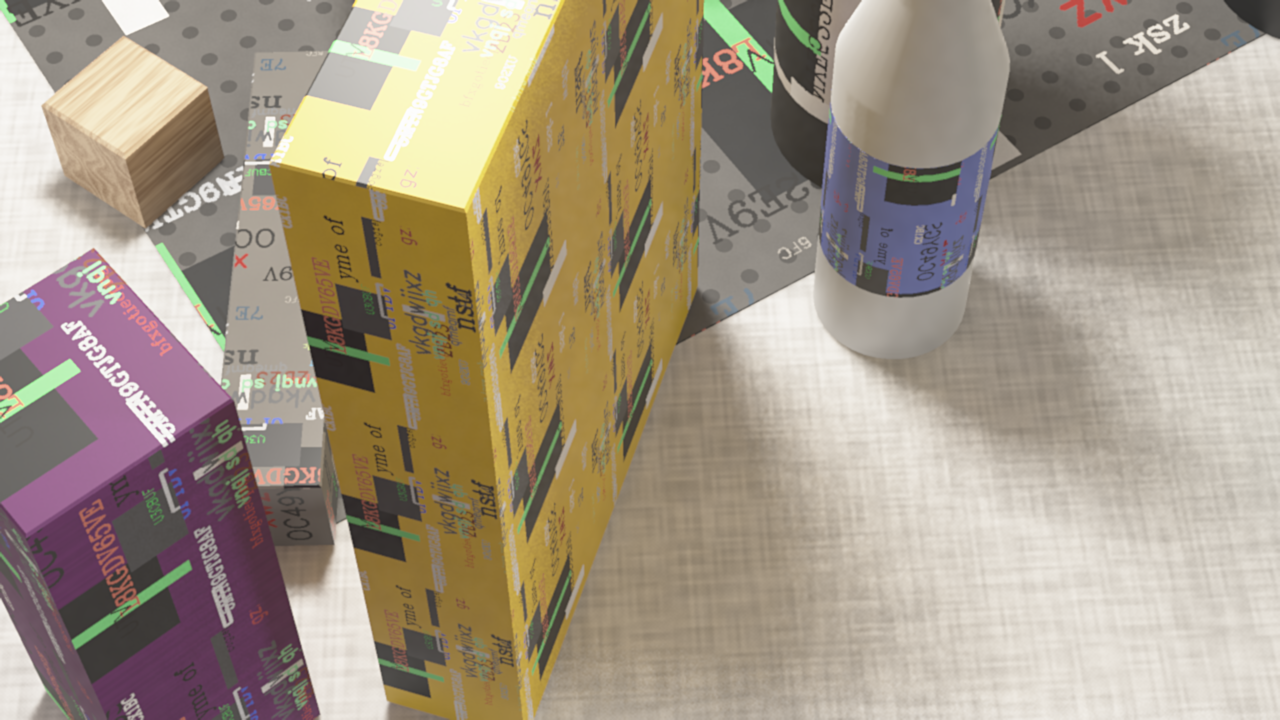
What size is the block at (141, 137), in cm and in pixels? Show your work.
Actual size ≈ 6.2 cm
Edge pixels: (82, 71), (188, 189)
Size in the image = √((188 - 82)² + (189 - 71)²) = 159 px
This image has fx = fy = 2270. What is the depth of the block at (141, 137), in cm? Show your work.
Depth = focal length · actual size / size in the image = 2270 · 6.2 / 159 = 88.5 cm
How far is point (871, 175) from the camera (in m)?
0.794
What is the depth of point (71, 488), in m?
0.615
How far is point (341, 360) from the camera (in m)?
0.619
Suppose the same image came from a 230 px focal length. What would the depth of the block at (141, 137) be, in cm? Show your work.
Depth = focal length · actual size / size in the image = 230 · 6.2 / 159 = 9.0 cm
